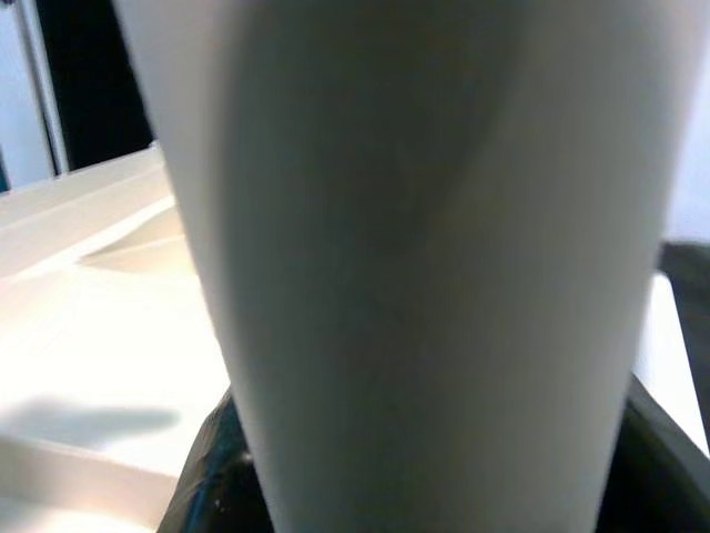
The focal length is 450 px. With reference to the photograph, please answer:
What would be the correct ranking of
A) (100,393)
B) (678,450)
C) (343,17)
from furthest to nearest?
(100,393)
(678,450)
(343,17)

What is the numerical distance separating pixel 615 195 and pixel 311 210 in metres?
0.03

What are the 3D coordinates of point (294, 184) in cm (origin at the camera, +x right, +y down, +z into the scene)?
(-0.6, -0.7, 4.1)

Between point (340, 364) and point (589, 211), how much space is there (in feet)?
0.10

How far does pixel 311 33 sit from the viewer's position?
3.6 cm

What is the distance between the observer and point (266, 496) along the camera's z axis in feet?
0.20

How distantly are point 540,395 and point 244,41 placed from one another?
4.8 centimetres

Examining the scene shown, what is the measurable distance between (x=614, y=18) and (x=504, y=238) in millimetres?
20

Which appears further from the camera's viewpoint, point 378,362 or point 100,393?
point 100,393

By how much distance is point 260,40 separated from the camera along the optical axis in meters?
0.04

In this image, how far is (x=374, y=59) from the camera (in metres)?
0.04

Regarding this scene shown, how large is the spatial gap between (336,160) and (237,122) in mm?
11

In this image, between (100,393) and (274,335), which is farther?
(100,393)

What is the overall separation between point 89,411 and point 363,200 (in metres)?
0.20

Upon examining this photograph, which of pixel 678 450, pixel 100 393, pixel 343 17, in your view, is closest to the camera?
pixel 343 17

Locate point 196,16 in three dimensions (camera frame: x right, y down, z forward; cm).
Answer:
(-1.4, -2.2, 4.0)

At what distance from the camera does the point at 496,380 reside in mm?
48

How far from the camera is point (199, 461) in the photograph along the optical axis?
6.1 cm

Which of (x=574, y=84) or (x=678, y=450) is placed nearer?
(x=574, y=84)

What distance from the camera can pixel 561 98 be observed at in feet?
0.13

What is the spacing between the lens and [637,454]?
61mm

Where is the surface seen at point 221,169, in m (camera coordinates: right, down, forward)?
(-0.014, -0.009, 0.045)

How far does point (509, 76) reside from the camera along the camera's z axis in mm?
37
